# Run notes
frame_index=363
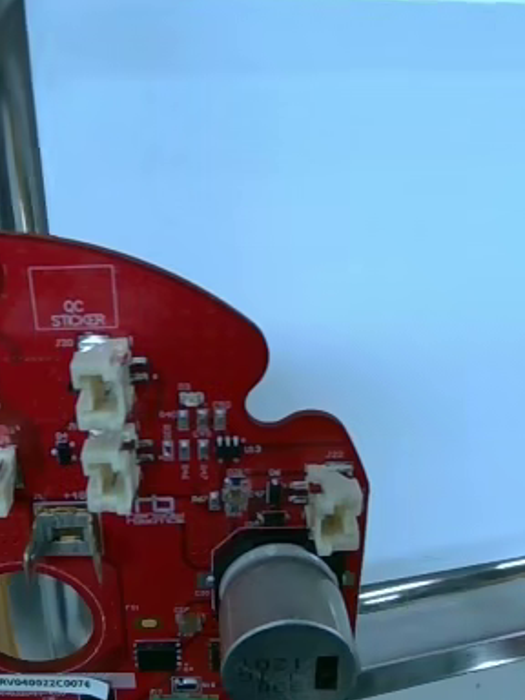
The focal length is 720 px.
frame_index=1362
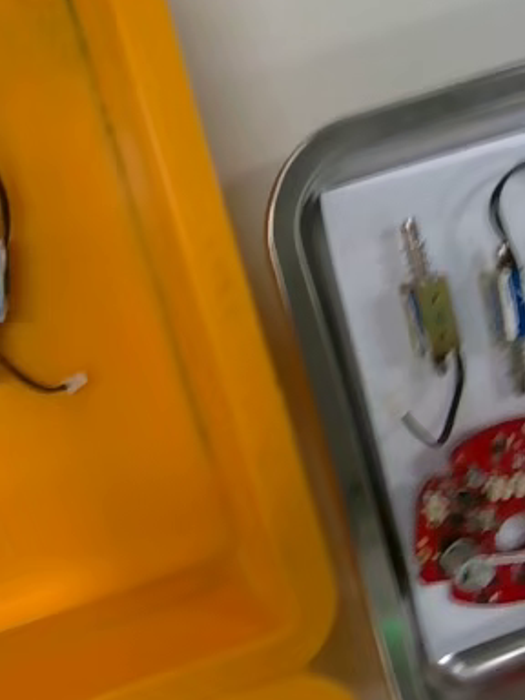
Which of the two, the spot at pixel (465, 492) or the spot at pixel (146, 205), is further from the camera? the spot at pixel (465, 492)
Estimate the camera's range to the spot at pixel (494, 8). 0.301 m
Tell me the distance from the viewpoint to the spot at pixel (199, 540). 0.287 m
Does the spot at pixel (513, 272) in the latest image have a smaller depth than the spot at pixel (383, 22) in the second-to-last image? no
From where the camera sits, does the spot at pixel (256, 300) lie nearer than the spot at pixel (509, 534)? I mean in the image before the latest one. yes
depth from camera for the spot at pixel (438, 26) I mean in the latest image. 0.296 m
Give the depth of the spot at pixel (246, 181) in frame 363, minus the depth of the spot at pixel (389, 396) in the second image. -0.055 m
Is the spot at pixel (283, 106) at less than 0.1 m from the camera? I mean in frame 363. no
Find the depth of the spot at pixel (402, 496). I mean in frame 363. 0.274 m
